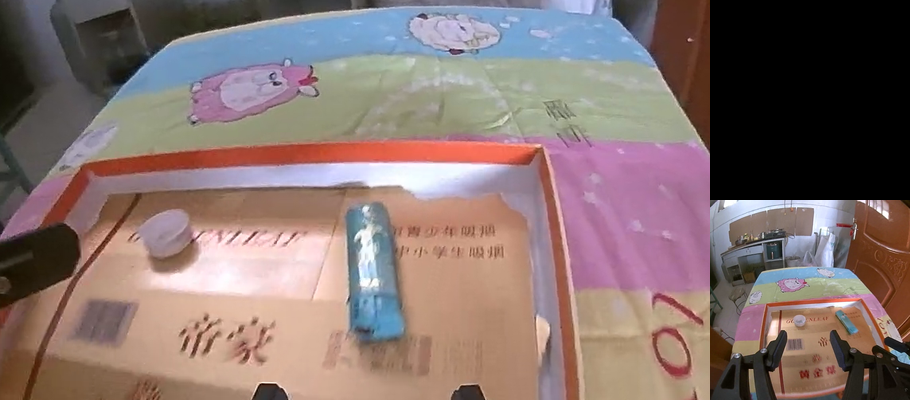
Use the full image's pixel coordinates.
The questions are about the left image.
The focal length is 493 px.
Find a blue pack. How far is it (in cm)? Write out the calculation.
Position in the image: (372, 279)
Edges: (348, 274), (399, 271)
Size in the image = √((399 - 348)² + (274 - 271)²) = 51 px
Physical size ≈ 2.3 cm
Distance = focal length · physical size / size in the image = 493 · 2.3 / 51 = 22.2 cm
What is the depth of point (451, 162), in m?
0.259
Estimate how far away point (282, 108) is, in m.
0.367
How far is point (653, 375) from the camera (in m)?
0.190
